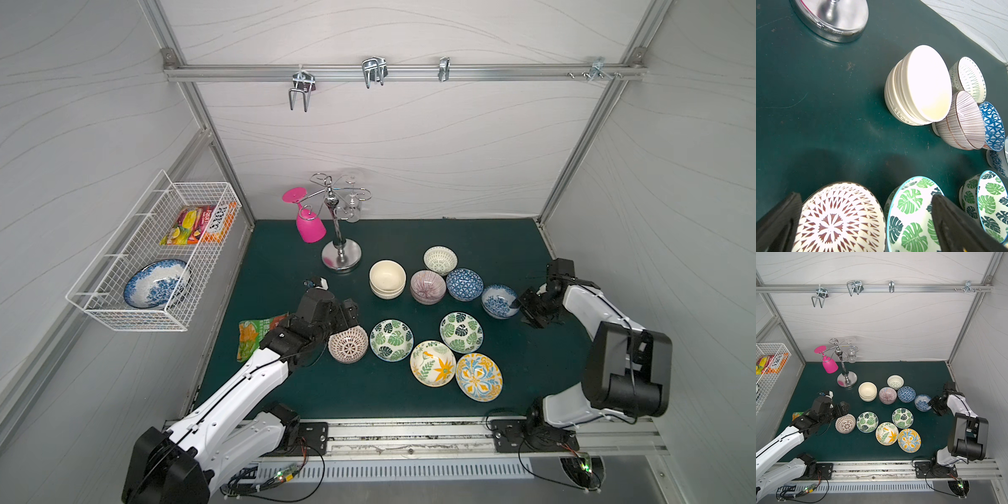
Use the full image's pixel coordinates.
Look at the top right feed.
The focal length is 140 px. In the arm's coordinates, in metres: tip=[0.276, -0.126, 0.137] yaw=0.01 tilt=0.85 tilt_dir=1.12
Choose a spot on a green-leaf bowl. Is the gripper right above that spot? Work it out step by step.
Green-leaf bowl: at (911, 216)
Spot straight below the gripper: (836, 186)
Gap right in the image ≈ 0.143 m
Gap up in the image ≈ -0.058 m
Image right, in the arm's axes = (cos(yaw), sin(yaw)) = (cos(0.01), sin(0.01)) = (1.000, 0.010)
Image up, in the arm's axes = (-sin(yaw), cos(yaw)) = (-0.010, 1.000)
Move = gap right · image right + gap up · image up = 0.143 · (1.000, 0.010) + (-0.058) · (-0.010, 1.000) = (0.144, -0.057) m
New position = tip + move = (0.276, -0.126) + (0.144, -0.057) = (0.420, -0.183) m
Length of the move = √(0.144² + (-0.057)²) = 0.155 m
Lined up (within 0.02 m)? 0.155 ≥ 0.02, so no
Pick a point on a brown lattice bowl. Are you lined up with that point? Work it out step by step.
Brown lattice bowl: at (839, 219)
Spot straight below the gripper: (836, 186)
Gap right in the image ≈ 0.017 m
Gap up in the image ≈ -0.044 m
Image right, in the arm's axes = (cos(yaw), sin(yaw)) = (cos(0.01), sin(0.01)) = (1.000, 0.010)
Image up, in the arm's axes = (-sin(yaw), cos(yaw)) = (-0.010, 1.000)
Move = gap right · image right + gap up · image up = 0.017 · (1.000, 0.010) + (-0.044) · (-0.010, 1.000) = (0.017, -0.044) m
New position = tip + move = (0.276, -0.126) + (0.017, -0.044) = (0.293, -0.170) m
Length of the move = √(0.017² + (-0.044)²) = 0.047 m
Lined up (within 0.02 m)? 0.047 ≥ 0.02, so no
